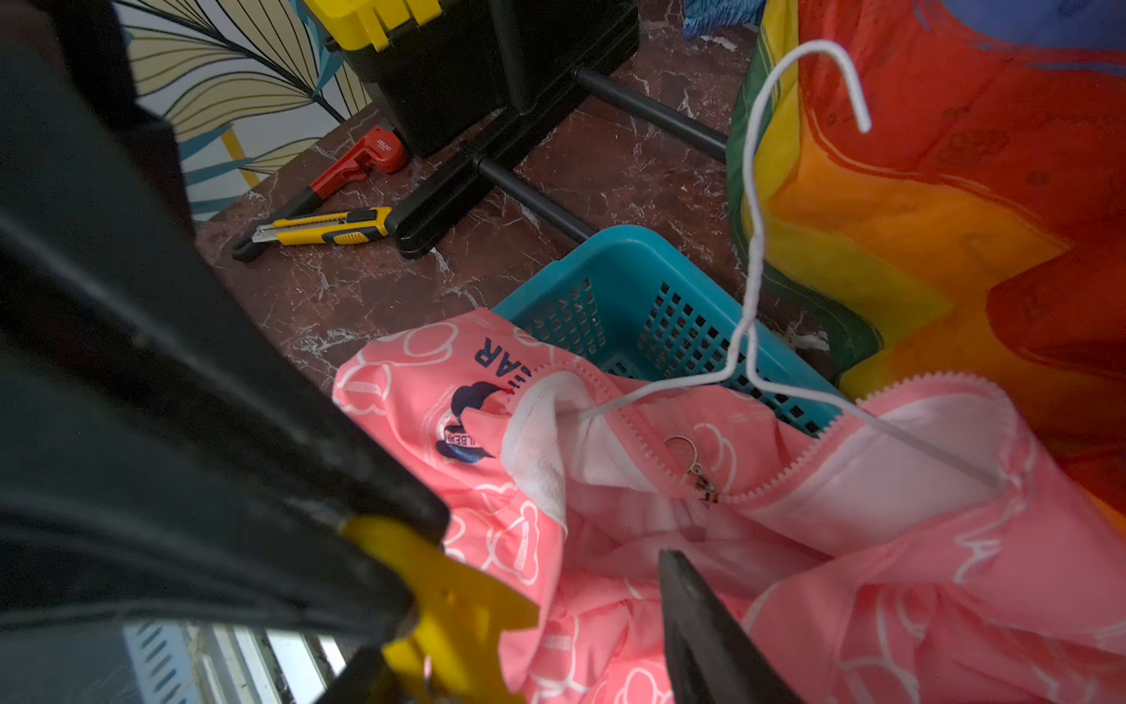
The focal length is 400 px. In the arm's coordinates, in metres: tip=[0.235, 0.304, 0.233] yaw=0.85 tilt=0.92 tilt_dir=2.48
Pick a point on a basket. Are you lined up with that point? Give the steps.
Basket: pixel (623, 304)
Where the gripper would land if lowered straight down: (572, 563)
Error right in the picture ≈ 0.039 m
Error up in the picture ≈ 0.168 m
Picture right, in the arm's axes = (cos(yaw), sin(yaw)) = (cos(0.85), sin(0.85)) = (0.660, 0.751)
Picture up, in the arm's axes = (-sin(yaw), cos(yaw)) = (-0.751, 0.660)
Move = error right × picture right + error up × picture up = 0.039 × (0.660, 0.751) + 0.168 × (-0.751, 0.660) = (-0.100, 0.140) m
Goal = tip + move = (0.235, 0.304) + (-0.100, 0.140) = (0.135, 0.444) m
Distance to move = √((-0.100)² + 0.140²) = 0.172 m
Lined up (within 0.02 m)? 0.172 ≥ 0.02, so no
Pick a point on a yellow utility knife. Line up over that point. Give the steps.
Yellow utility knife: pixel (338, 228)
Where the gripper would land if lowered straight down: (572, 563)
Error right in the picture ≈ -0.250 m
Error up in the picture ≈ 0.292 m
Picture right, in the arm's axes = (cos(yaw), sin(yaw)) = (cos(0.85), sin(0.85)) = (0.660, 0.751)
Picture up, in the arm's axes = (-sin(yaw), cos(yaw)) = (-0.751, 0.660)
Move = error right × picture right + error up × picture up = -0.250 × (0.660, 0.751) + 0.292 × (-0.751, 0.660) = (-0.384, 0.005) m
Goal = tip + move = (0.235, 0.304) + (-0.384, 0.005) = (-0.149, 0.309) m
Distance to move = √((-0.384)² + 0.005²) = 0.384 m
Lined up already (within 0.02 m)? 0.384 ≥ 0.02, so no
